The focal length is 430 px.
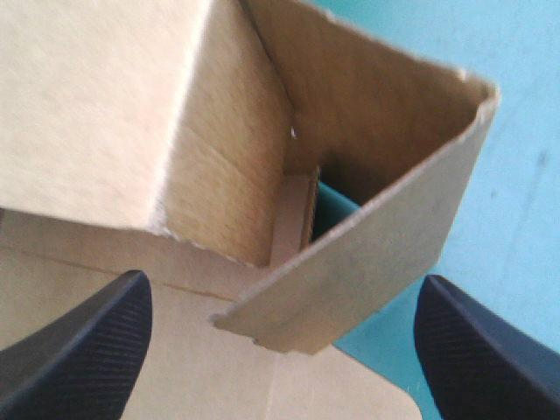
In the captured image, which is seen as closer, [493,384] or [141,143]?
[493,384]

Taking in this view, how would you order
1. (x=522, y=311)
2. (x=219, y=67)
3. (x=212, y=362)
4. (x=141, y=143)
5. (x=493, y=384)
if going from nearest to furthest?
(x=493, y=384)
(x=141, y=143)
(x=219, y=67)
(x=522, y=311)
(x=212, y=362)

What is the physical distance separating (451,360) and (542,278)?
0.670ft

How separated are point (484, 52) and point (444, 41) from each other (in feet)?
0.091

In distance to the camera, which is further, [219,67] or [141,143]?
[219,67]

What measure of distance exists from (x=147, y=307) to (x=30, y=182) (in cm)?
5.7

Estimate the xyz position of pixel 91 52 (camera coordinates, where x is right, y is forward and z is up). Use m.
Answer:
(-0.061, 0.143, 0.045)

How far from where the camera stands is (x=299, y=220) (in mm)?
314

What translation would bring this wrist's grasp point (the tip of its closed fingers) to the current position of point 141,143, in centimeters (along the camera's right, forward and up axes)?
(-4.3, 0.9, 4.6)

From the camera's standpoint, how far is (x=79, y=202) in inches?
5.15

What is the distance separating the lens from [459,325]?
0.314 ft

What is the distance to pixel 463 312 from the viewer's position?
96 mm

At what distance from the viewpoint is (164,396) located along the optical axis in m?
0.312

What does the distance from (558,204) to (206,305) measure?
244 mm

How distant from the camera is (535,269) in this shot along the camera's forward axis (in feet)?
0.874

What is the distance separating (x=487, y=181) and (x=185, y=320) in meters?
0.233

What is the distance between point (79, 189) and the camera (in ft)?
0.433

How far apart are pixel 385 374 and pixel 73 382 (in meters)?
0.238

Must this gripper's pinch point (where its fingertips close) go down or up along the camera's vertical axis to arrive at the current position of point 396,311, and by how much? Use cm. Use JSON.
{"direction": "down", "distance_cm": 4.7}

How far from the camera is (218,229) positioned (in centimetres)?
17.5

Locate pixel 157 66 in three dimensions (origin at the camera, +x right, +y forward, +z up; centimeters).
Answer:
(-3.8, 13.6, 3.8)

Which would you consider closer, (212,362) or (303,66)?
(303,66)

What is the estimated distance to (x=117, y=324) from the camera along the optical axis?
0.325 feet

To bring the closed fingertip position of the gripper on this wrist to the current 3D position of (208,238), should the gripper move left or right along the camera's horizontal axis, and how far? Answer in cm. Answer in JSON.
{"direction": "left", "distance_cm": 2.8}

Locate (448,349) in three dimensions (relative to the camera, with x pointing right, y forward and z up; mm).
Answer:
(40, 102, -37)

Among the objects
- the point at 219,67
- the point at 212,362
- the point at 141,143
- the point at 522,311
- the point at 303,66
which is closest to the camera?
the point at 141,143

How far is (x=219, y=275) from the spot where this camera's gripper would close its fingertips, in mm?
208
